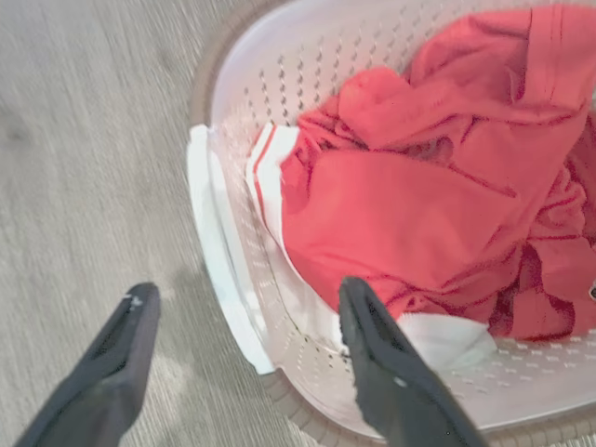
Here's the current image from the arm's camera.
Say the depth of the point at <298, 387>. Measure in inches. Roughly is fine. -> I'd say 9 in.
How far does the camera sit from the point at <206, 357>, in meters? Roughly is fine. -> Depth: 0.35 m.
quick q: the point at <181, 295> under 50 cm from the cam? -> Yes.
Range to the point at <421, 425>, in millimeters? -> Around 69 mm.
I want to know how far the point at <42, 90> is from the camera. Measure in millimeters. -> 372 mm, roughly.
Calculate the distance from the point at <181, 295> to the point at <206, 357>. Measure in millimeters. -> About 53 mm apart.
